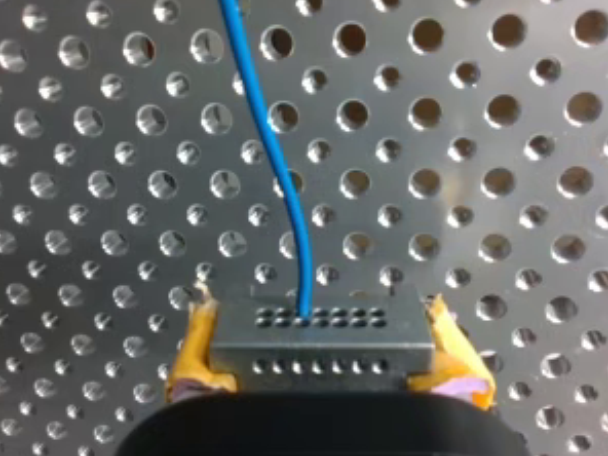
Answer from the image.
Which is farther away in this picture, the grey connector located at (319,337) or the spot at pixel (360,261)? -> The spot at pixel (360,261), I'd say.
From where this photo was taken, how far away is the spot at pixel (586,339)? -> 18.9cm, roughly.
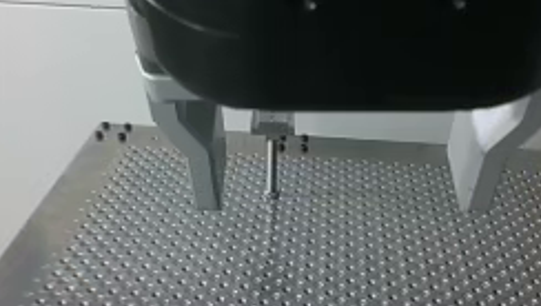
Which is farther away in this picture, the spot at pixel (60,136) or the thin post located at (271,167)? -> The spot at pixel (60,136), I'd say.
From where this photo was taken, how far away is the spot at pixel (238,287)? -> 63.6cm, roughly.
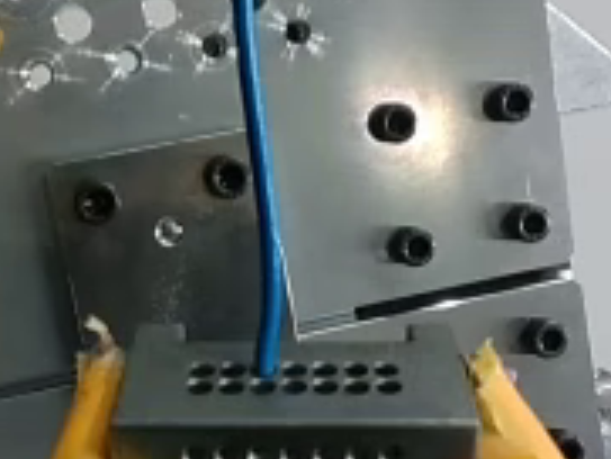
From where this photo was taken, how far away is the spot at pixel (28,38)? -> 22.7cm, roughly.
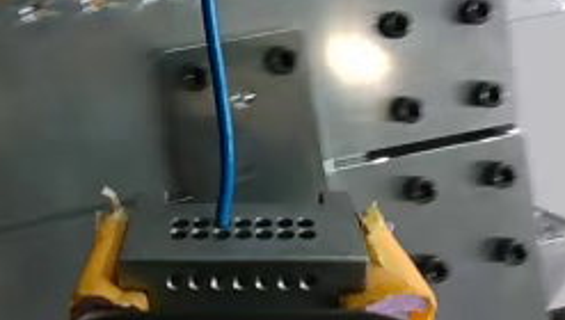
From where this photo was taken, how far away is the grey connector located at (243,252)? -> 11.6cm, roughly.
